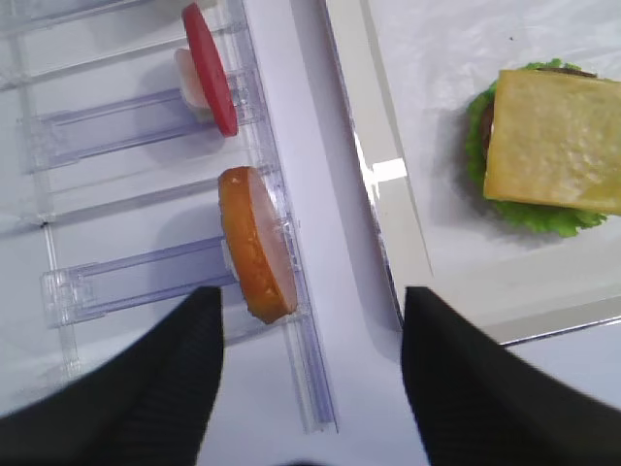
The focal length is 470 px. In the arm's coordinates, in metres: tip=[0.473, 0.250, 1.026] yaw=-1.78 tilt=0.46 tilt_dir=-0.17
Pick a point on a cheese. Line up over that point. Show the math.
Cheese: at (555, 146)
Where the gripper would land: (317, 276)
Error right in the picture ≈ 0.146 m
Error up in the picture ≈ 0.080 m
Picture right, in the arm's axes = (cos(yaw), sin(yaw)) = (cos(-1.78), sin(-1.78)) = (-0.208, -0.978)
Picture up, in the arm's axes = (-sin(yaw), cos(yaw)) = (0.978, -0.208)
Move = error right × picture right + error up × picture up = 0.146 × (-0.208, -0.978) + 0.080 × (0.978, -0.208) = (0.048, -0.159) m
Target = tip + move = (0.473, 0.250) + (0.048, -0.159) = (0.521, 0.091) m
Distance to move = √(0.048² + (-0.159)²) = 0.166 m
Lined up before the move (within 0.02 m)? 0.166 ≥ 0.02, so no
